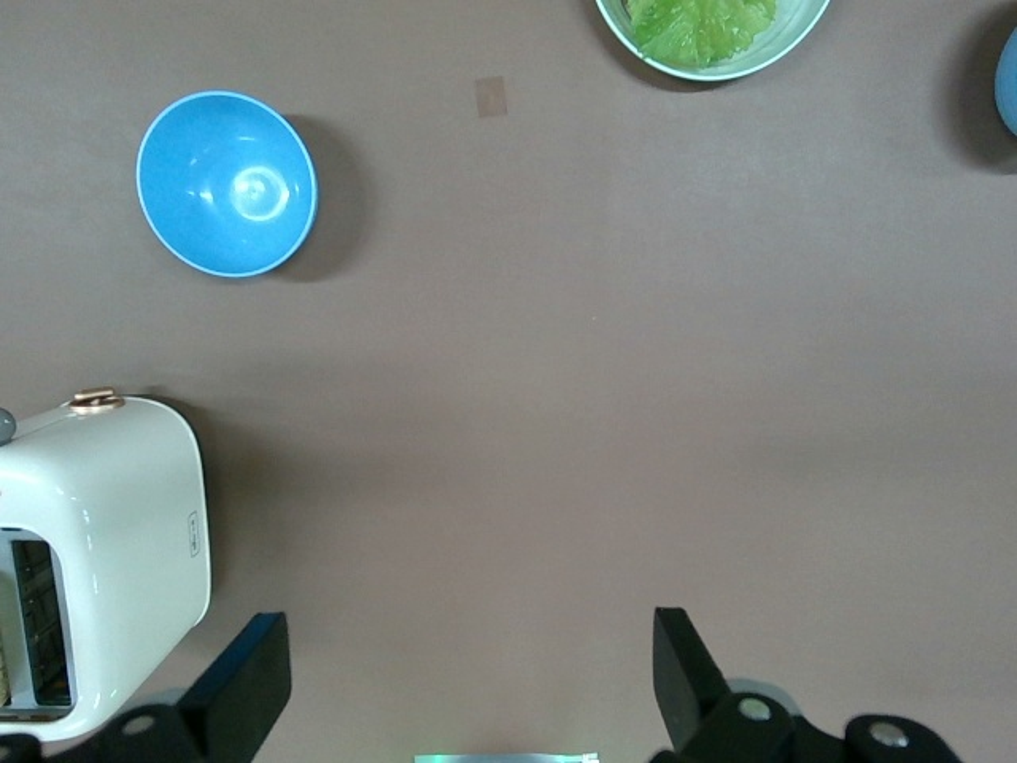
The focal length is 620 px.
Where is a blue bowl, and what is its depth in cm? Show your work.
Position in the image: (228, 183)
Edge pixels: (165, 245), (287, 123)
Size in pixels = √((287 − 165)² + (245 − 123)²) = 173 px
Physical size ≈ 13.4 cm
Distance from the camera = focal length × physical size / size in pixels = 620 × 13.4 / 173 = 48.0 cm
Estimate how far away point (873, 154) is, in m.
0.511
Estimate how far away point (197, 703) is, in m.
0.113
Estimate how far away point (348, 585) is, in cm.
59.6
